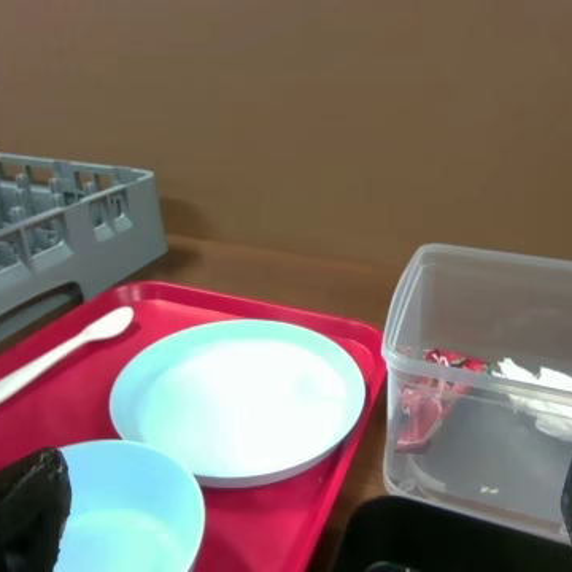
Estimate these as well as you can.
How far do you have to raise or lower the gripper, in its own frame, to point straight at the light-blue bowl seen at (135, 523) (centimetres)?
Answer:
down: 16.7cm
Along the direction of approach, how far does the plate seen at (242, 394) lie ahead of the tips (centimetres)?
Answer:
about 25.5cm
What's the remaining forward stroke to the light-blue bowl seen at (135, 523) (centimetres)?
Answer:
about 13.0cm
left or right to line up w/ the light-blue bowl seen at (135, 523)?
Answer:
left
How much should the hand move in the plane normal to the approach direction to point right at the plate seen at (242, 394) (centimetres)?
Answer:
left: 5.9cm, then down: 17.2cm
